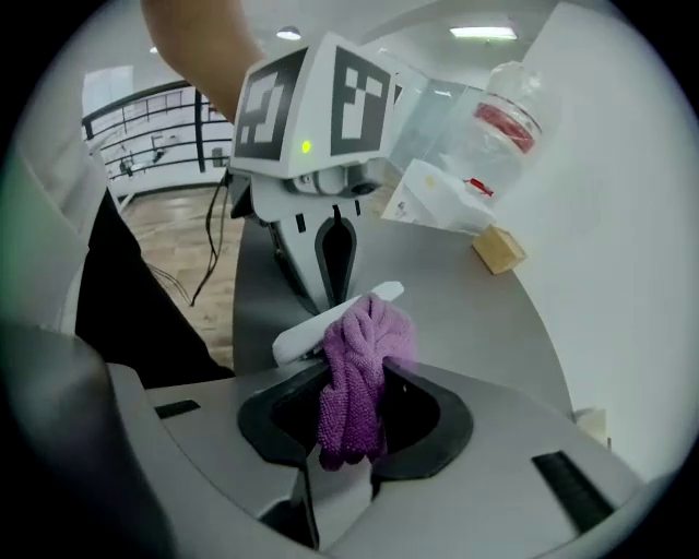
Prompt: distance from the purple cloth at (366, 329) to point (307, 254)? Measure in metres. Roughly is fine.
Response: My estimate is 0.07 m.

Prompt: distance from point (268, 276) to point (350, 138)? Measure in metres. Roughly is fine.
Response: My estimate is 0.16 m.

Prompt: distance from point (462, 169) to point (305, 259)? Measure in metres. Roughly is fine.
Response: My estimate is 0.59 m.

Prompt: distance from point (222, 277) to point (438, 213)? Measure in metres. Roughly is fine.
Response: My estimate is 1.15 m.

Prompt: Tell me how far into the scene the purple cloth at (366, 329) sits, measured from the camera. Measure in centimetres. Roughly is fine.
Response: Around 10 cm.

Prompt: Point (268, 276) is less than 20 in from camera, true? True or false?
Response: true

